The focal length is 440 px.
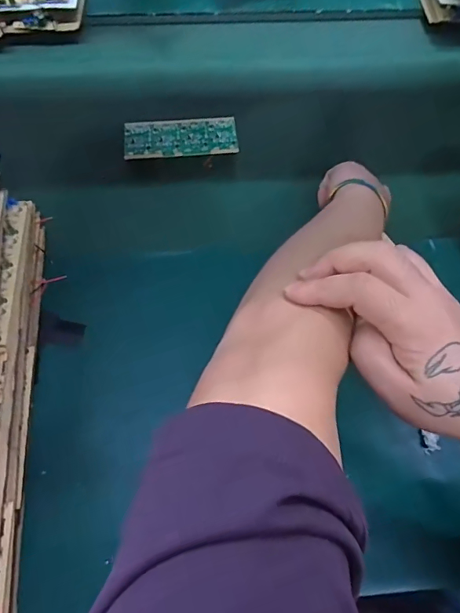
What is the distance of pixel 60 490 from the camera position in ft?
1.28

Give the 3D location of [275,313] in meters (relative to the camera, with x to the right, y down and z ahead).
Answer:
(0.027, 0.004, 0.261)

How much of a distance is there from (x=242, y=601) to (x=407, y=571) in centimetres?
30.4

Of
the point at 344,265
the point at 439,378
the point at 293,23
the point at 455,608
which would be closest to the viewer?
the point at 439,378

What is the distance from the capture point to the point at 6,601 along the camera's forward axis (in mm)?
324

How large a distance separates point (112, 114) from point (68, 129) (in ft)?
0.22

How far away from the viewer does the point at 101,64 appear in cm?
63.0

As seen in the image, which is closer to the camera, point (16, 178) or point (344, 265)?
point (344, 265)

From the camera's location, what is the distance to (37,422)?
411 mm

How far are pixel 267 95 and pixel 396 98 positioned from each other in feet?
0.60

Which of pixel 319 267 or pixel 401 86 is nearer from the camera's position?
pixel 319 267

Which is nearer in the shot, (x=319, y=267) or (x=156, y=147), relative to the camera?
(x=319, y=267)

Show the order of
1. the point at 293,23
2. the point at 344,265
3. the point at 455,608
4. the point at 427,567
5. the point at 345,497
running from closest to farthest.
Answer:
1. the point at 345,497
2. the point at 344,265
3. the point at 427,567
4. the point at 455,608
5. the point at 293,23

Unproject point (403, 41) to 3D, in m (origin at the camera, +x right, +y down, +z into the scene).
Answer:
(0.241, -0.368, 0.605)

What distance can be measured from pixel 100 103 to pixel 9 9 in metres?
0.17

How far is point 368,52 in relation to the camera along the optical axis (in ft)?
1.91

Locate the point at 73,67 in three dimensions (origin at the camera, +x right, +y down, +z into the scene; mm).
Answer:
(-223, -340, 621)

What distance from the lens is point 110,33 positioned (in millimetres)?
633

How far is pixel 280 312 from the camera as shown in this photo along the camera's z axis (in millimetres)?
259

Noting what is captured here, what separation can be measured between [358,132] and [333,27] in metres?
0.15

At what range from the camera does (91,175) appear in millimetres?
631

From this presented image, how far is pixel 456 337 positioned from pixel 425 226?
0.32 metres

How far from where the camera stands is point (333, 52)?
60.0 cm
